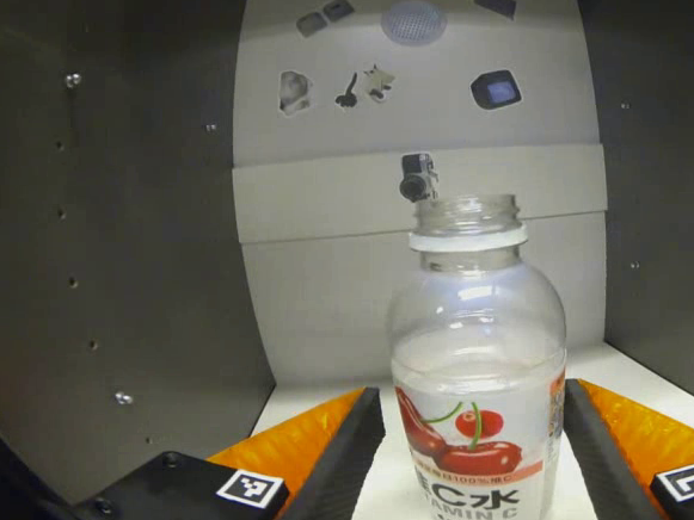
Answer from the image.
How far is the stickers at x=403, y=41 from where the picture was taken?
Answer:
roughly 30.9 cm
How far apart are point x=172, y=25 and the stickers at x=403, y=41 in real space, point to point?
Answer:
roughly 22.0 cm
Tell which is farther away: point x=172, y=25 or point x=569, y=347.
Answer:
point x=569, y=347
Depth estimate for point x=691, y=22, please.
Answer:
roughly 12.8 cm
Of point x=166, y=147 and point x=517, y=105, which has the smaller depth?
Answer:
point x=166, y=147
